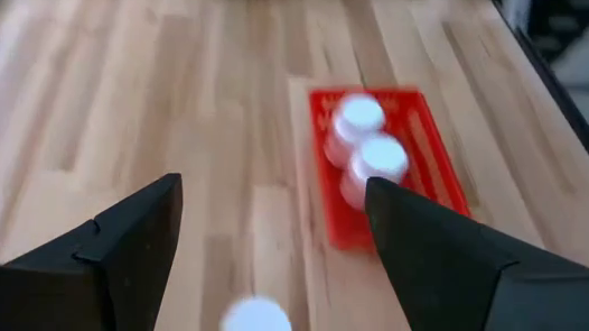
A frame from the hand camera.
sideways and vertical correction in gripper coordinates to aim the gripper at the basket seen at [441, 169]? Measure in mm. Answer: 159 millimeters right; 83 millimeters down
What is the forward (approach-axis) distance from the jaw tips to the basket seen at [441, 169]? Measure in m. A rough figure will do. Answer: 0.19 meters
